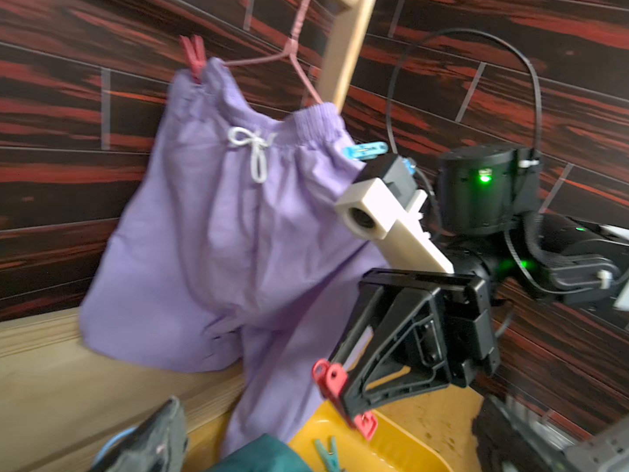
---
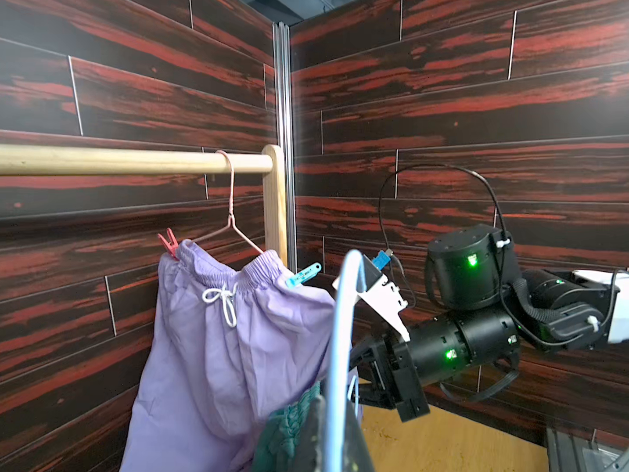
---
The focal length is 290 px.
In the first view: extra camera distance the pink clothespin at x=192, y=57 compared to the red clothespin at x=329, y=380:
25.9cm.
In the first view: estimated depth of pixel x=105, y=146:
46.6cm.
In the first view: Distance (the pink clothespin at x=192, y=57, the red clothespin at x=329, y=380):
43.7cm.
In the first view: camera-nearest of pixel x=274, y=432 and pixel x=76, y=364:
Pixel x=274, y=432.
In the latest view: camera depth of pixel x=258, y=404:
42.4cm.
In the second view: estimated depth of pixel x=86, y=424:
53.3cm.
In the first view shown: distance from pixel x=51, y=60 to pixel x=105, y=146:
11.3cm.
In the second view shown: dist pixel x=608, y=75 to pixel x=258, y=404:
76.9cm.
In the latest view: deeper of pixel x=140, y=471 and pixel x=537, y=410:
Pixel x=537, y=410.
